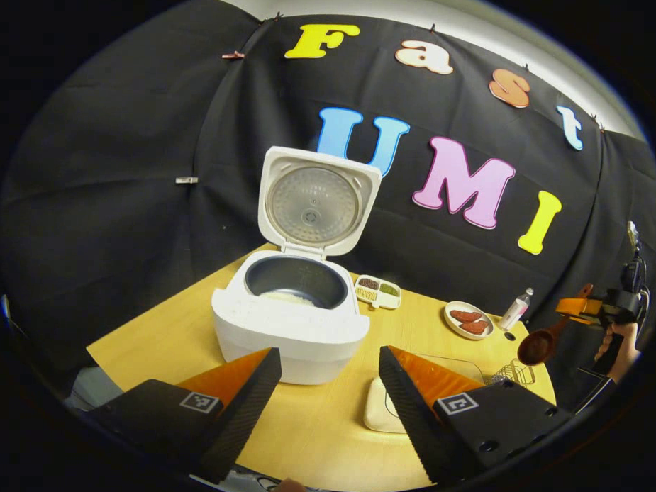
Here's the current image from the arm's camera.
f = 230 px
Q: how far away is the small plate at (468, 320) from the camera in this shot
Give it in cm. Reply in plain English.
A: The camera is separated from the small plate at (468, 320) by 62.0 centimeters.
Q: Which has more distance from the camera: the bottle at (515, 309) or the rice cooker at (291, 328)? Reply in plain English.
A: Comparing the bottle at (515, 309) and the rice cooker at (291, 328), the more distant object is the bottle.
Q: Is the spot at (498, 140) less than 30 centimeters out from the lens? Return a boolean.
A: false
Q: the spot at (447, 176) or the spot at (279, 256) nearer to camera
Reply in plain English.
A: Of the spot at (279, 256) and the spot at (447, 176), the one nearer the lens is the spot at (279, 256).
Q: the depth at the spot at (225, 305)? Give it in cm. Reply in plain English.
A: In this image, the depth of the spot at (225, 305) is roughly 27.0 centimeters.
Q: How do the spot at (169, 220) and the spot at (150, 196) compare, which is closer to the camera? Reply in plain English.
A: Comparing the spot at (169, 220) with the spot at (150, 196), the nearer to the camera is the spot at (150, 196).
